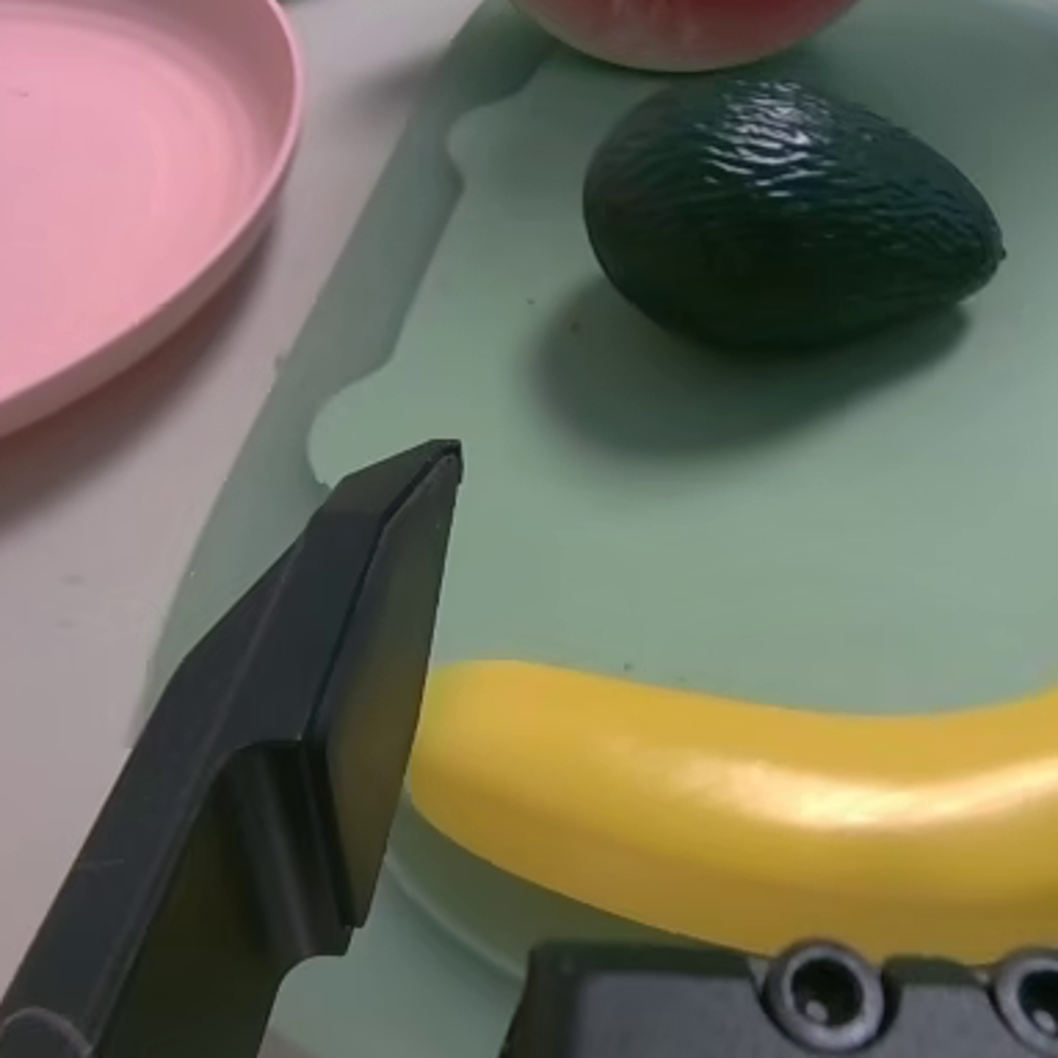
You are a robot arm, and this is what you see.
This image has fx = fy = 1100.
(1) The avocado at (761, 211) needs to end up where the banana at (711, 819) is; how far left/right, up/down and forward/back should it go by the camera's axes? (in inches) Positive means right and up and forward. Answer in JSON.
Solution: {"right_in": -0.5, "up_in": -3.9, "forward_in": -2.6}
(2) Hey, can you tell me if the avocado is wider than 3.9 inches? Answer in JSON.
Solution: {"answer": false}
